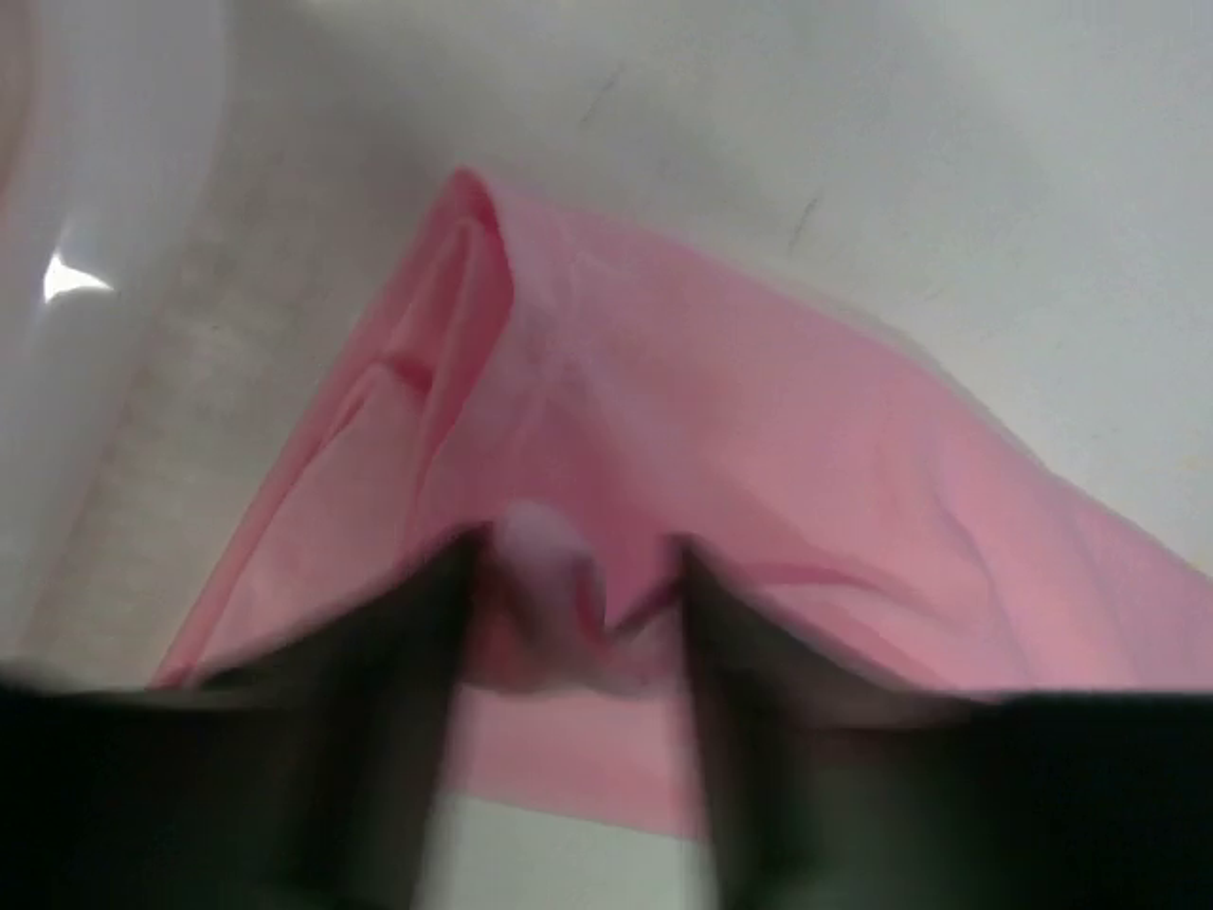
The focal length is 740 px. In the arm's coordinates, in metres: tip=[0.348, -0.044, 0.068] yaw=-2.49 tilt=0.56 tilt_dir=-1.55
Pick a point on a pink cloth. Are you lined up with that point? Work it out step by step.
Pink cloth: at (558, 359)
Going straight down, the gripper lands at: (512, 445)
Gap right in the image ~ 0.013 m
Gap up in the image ~ 0.022 m
Image right, in the arm's axes = (cos(yaw), sin(yaw)) = (cos(-2.49), sin(-2.49)) = (-0.795, -0.606)
Image up, in the arm's axes = (-sin(yaw), cos(yaw)) = (0.606, -0.795)
Move = gap right * image right + gap up * image up = 0.013 * (-0.795, -0.606) + 0.022 * (0.606, -0.795) = (0.003, -0.025) m
New position = tip + move = (0.348, -0.044) + (0.003, -0.025) = (0.351, -0.069) m
Distance to move = sqrt(0.003**2 + (-0.025)**2) = 0.025 m
Lined up (within 0.02 m)? 0.025 >= 0.02, so no
